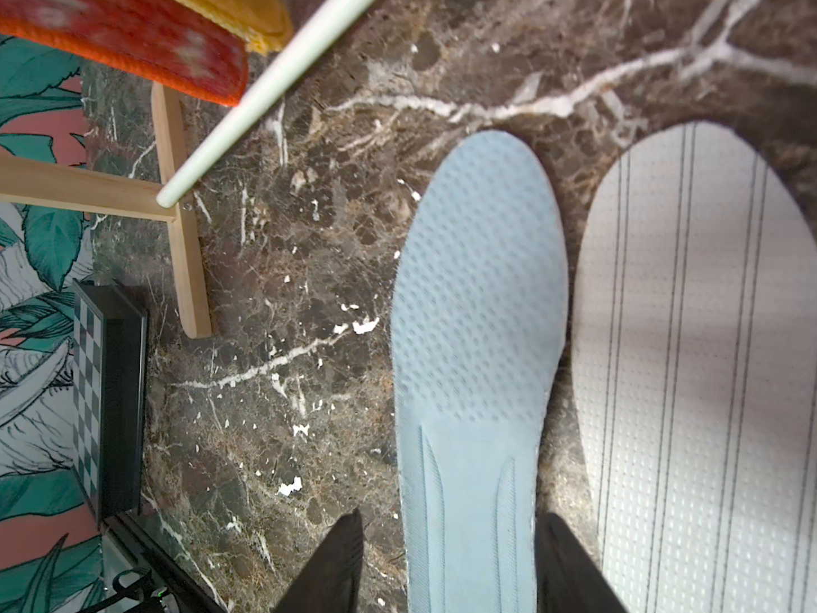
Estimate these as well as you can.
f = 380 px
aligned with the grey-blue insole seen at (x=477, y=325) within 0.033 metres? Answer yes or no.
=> Yes
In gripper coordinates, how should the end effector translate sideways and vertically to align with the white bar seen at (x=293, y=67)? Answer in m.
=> It's 0.08 metres left and 0.11 metres up.
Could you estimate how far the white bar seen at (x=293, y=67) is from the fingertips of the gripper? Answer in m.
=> 0.22 metres in a straight line.
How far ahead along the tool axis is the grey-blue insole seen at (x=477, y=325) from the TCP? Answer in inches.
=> Around 3 inches to go.
